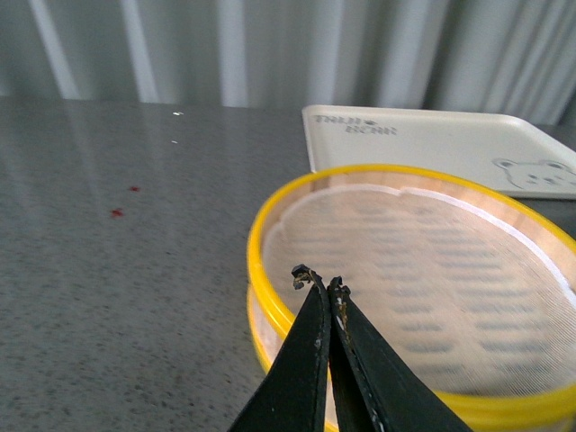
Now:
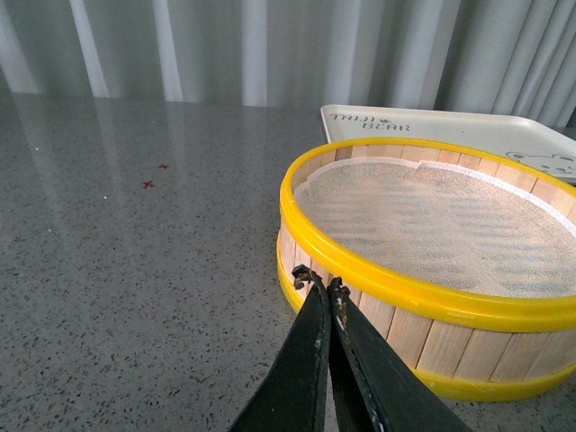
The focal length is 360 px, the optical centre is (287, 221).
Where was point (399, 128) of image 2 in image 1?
[384, 131]
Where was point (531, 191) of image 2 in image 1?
[516, 226]
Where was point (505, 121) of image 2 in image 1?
[494, 121]
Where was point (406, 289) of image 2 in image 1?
hidden
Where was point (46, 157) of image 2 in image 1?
[8, 180]
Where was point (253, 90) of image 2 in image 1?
[232, 89]
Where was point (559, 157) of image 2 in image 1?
[547, 163]
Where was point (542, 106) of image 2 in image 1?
[534, 101]
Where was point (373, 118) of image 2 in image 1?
[358, 119]
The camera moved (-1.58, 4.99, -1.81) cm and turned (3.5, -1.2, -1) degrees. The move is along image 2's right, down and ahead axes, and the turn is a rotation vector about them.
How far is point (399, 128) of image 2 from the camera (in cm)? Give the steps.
Same point in image 1: (384, 131)
Lens distortion: small
Without the rotation = (384, 131) rotated by (-3.5, 1.2, 1) degrees = (392, 155)
Disparity in y = 155 - 128 = 27 px
Pixels from centre = 155 - 221 = -66 px
Depth = (focal length * move down - pixels from centre * move ahead) / disparity = (360 * 4.99 - (-66) * (-1.81)) / 27 = (1796.4 - 119.46) / 27 = 1676.94 / 27 = 62.1 cm
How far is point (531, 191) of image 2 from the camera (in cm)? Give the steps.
Same point in image 1: (516, 226)
Lens distortion: small
Without the rotation = (516, 226) rotated by (-3.5, 1.2, 1) degrees = (527, 252)
Disparity in y = 252 - 191 = 61 px
Pixels from centre = 252 - 221 = 31 px
Depth = (focal length * move down - pixels from centre * move ahead) / disparity = (360 * 4.99 - 31 * (-1.81)) / 61 = (1796.4 - (-56.11)) / 61 = 1852.51 / 61 = 30.4 cm
